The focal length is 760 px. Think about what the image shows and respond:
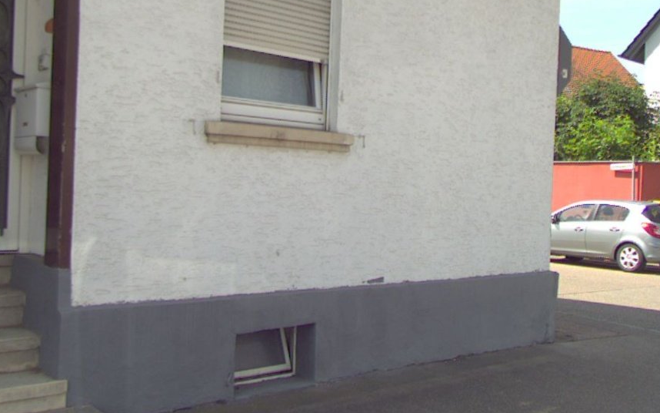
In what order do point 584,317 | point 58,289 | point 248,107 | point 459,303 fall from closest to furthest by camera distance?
point 58,289
point 248,107
point 459,303
point 584,317

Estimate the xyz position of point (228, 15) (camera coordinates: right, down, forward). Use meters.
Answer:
(-0.67, -1.20, 4.94)

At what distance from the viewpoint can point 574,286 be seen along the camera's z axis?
495 inches

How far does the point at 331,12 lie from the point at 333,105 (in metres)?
0.65

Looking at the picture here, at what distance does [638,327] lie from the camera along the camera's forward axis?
8698 mm

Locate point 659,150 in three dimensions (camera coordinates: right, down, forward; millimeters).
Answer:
(10330, -1715, 24804)

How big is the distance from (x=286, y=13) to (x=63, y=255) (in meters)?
2.22

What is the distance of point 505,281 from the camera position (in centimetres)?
691

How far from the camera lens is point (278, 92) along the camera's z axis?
5.54 meters

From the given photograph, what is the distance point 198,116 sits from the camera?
186 inches

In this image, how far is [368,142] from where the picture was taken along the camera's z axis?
575 cm

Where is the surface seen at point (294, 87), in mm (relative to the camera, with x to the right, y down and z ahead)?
(-278, -849, 5637)

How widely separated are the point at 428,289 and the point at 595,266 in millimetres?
10998

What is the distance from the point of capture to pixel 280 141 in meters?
5.10

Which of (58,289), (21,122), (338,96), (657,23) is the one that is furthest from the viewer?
(657,23)

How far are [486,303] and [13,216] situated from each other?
3.94 meters

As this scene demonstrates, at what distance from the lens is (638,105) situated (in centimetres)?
2400

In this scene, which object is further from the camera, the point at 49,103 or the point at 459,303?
the point at 459,303

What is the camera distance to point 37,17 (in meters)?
4.67

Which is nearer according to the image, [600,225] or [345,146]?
[345,146]

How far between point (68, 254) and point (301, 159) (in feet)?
5.87

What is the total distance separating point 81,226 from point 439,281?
3.09 meters

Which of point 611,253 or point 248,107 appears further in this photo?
point 611,253
